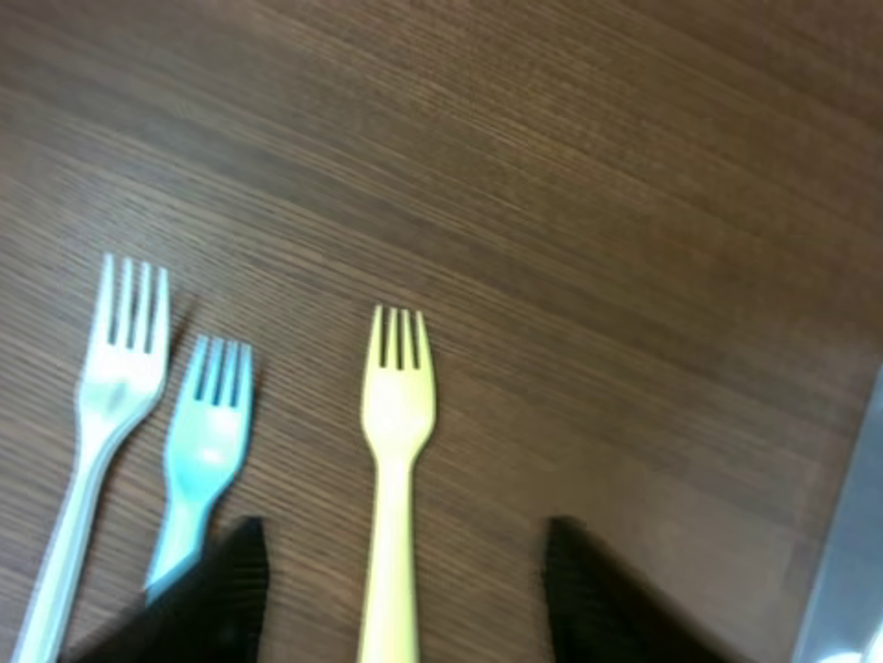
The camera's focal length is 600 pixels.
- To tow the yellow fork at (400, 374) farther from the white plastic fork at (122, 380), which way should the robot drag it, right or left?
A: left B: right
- B
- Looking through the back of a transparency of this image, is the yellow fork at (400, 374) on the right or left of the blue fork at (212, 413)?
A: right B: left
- B
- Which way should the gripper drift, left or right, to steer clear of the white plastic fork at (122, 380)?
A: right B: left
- A
